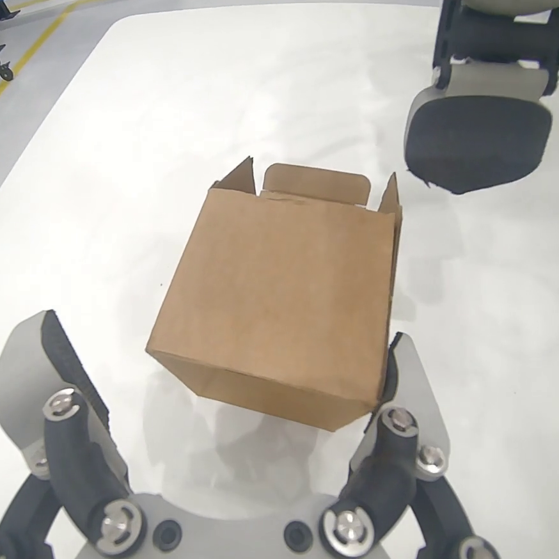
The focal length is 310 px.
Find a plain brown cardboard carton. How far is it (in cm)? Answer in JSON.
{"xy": [273, 318], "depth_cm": 10.3}
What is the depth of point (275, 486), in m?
0.154
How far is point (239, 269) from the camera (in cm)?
11.1
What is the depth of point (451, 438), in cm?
15.5
